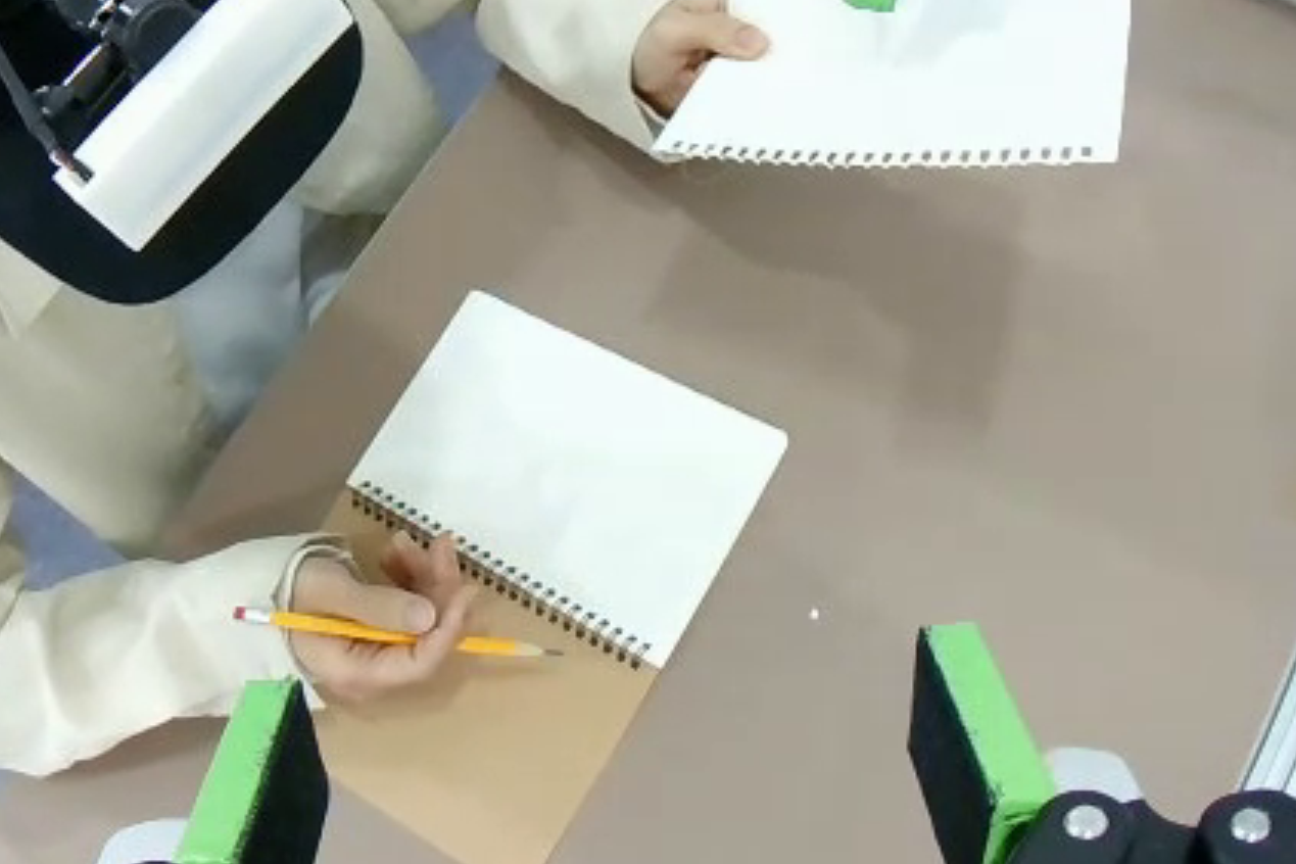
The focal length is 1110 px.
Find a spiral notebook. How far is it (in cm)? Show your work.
Position in the image: (592, 485)
Opposite edges: (380, 807), (624, 360)
Size in pixels = sqrt((624 - 380)^2 + (807 - 360)^2) = 509 px
Real size ≈ 28.0 cm
Depth = focal length * real size / size in pixels = 1110 * 28.0 / 509 = 61.1 cm
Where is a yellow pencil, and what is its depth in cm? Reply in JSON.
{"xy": [246, 614], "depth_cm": 54.2}
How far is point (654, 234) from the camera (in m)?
0.649
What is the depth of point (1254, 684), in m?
0.467
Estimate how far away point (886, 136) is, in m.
0.449
